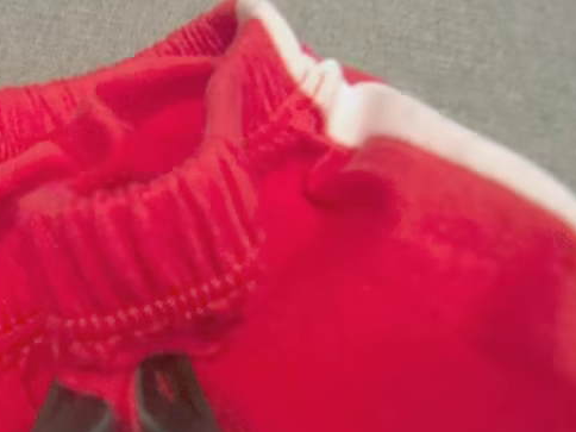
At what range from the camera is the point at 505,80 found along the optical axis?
19.5 cm

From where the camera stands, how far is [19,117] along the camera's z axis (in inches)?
5.29

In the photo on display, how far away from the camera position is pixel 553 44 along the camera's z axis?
21.0cm

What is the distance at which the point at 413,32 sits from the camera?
0.20m

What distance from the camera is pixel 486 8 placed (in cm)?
21.5

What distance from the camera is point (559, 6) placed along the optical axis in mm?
223

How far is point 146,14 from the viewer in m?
0.18
